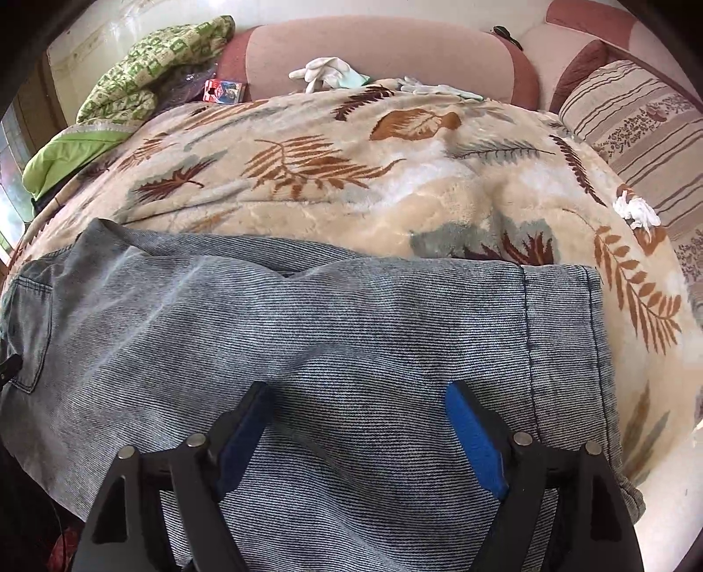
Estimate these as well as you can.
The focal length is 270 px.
Query: distance camera the point at (552,233)
Use centimetres. Number only.
Result: 18.3
Query: is the point at (494,248) nearer to camera compared to the point at (286,225)
Result: yes
Query: How far is the point at (398,144) from me, looking through this camera? Use centimetres. Number only.
Result: 25.5
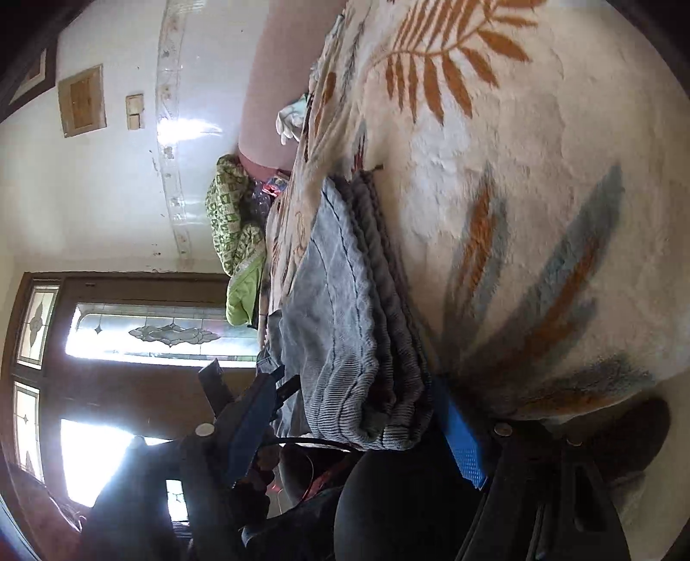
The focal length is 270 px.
Query: distance camera the point at (471,360)
Use centimetres. Number only.
Result: 9.9
Query: is the point at (264,188) nearer to camera compared to the point at (330,240)
Result: no
Query: How far is the point at (160,387) from me, looking through this camera? Use centimetres. Number only.
Result: 109.9
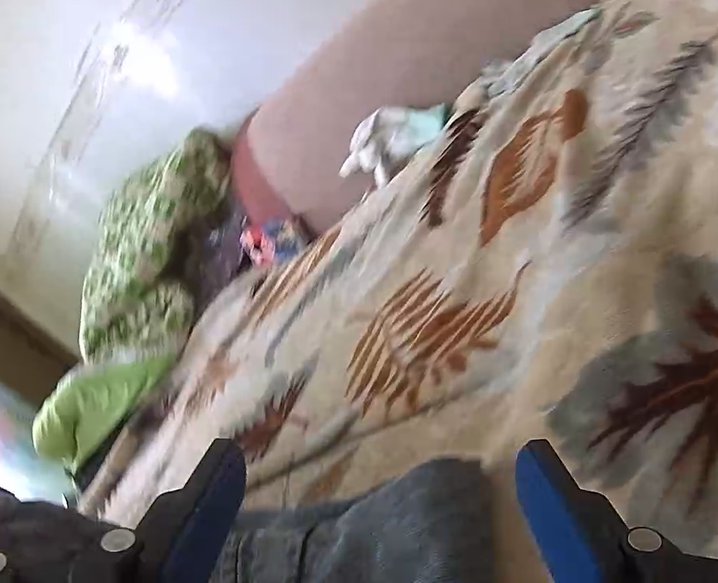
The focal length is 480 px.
Query: distance camera the point at (292,343)
Use centimetres. Number only.
Result: 48.6
Query: is the point at (265,165) nearer to camera compared to the point at (612,291)
Result: no
Query: How far is the point at (398,1) from me, looking through this camera? Use centimetres. Number only.
Result: 61.3
